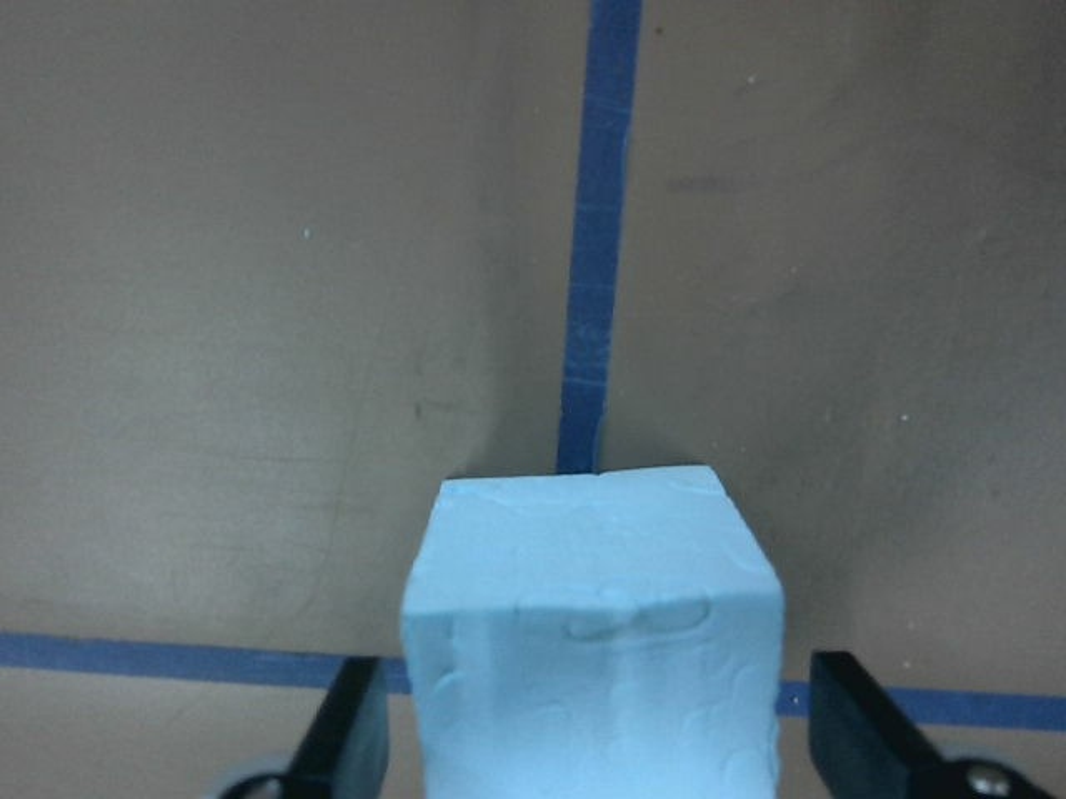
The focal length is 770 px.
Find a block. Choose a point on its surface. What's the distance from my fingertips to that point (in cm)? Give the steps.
Where the fingertips would meet: pixel (593, 678), depth ~ 16.0 cm
Block: pixel (593, 620), depth ~ 11.9 cm
Ahead = object depth - fingertip depth = 11.9 - 16.0 = -4.1 cm
Right of the fingertips ~ -0.3 cm
Down from the fingertips ~ -2.4 cm
Total distance = sqrt(ahead**2 + right**2 + down**2) = sqrt((-4.1)**2 + (-0.3)**2 + (-2.4)**2) = 4.8 cm
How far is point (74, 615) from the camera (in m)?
0.19
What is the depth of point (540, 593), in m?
0.12
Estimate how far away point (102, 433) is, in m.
0.17
